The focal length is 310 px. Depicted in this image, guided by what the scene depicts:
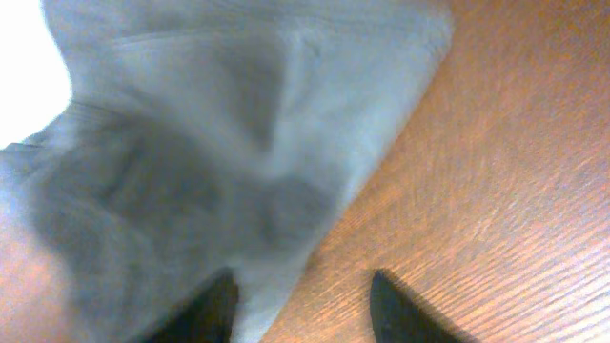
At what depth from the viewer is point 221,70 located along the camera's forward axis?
213 millimetres

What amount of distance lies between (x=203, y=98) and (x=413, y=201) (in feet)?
0.513

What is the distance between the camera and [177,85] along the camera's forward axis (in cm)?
22.8

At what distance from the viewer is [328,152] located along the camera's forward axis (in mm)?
182

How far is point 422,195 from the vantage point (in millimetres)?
166

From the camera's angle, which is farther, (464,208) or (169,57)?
(169,57)

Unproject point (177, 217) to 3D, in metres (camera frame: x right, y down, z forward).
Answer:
(-0.091, 0.035, 0.226)

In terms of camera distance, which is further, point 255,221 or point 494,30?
point 255,221

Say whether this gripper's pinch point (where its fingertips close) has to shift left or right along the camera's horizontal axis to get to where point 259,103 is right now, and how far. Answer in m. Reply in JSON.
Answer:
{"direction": "left", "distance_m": 0.027}

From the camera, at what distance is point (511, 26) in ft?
0.511

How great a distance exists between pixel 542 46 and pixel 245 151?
0.171m

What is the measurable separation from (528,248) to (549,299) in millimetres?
23

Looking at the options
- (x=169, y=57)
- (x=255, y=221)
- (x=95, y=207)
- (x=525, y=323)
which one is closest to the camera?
(x=525, y=323)

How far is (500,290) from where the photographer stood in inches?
5.78

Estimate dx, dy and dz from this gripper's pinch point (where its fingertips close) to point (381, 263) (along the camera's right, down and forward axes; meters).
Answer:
(0.044, 0.017, 0.077)

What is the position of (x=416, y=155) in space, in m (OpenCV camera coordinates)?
(0.062, -0.008, 0.170)

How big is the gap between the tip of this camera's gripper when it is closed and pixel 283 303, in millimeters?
111

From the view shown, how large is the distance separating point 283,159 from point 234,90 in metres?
0.061

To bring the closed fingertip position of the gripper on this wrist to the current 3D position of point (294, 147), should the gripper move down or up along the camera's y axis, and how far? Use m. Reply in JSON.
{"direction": "up", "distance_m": 0.049}

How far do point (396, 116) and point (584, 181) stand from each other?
0.090 meters

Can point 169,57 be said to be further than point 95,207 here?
No

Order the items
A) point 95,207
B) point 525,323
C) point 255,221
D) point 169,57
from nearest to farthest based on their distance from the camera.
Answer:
point 525,323
point 255,221
point 169,57
point 95,207

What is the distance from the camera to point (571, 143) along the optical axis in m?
0.141

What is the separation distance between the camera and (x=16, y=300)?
32.6 cm

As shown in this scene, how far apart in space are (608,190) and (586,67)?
5.7 centimetres

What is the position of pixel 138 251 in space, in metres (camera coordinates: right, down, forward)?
(-0.127, 0.063, 0.239)

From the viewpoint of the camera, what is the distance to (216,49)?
21.4 centimetres
